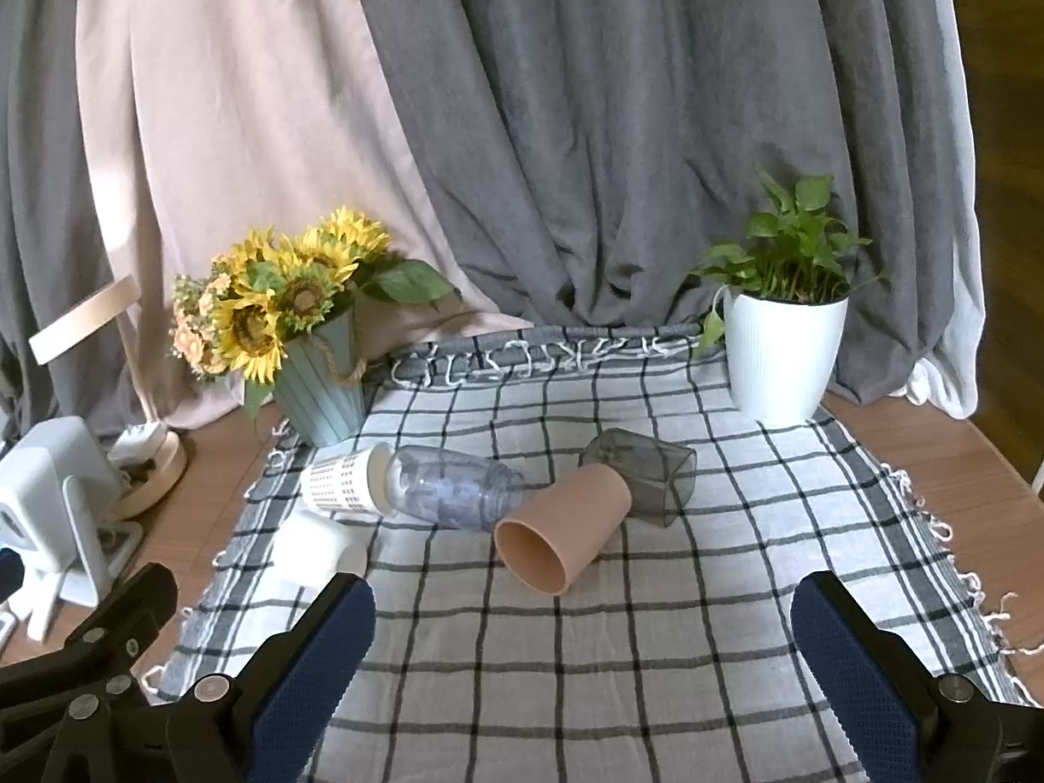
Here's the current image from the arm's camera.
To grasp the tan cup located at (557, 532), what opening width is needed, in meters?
0.067
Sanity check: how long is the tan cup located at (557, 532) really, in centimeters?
11.9
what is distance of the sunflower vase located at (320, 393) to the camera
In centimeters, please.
56.4
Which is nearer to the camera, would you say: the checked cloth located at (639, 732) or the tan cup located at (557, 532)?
checked cloth
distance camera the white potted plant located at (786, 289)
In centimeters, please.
52.0
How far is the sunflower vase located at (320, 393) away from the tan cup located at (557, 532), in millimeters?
362
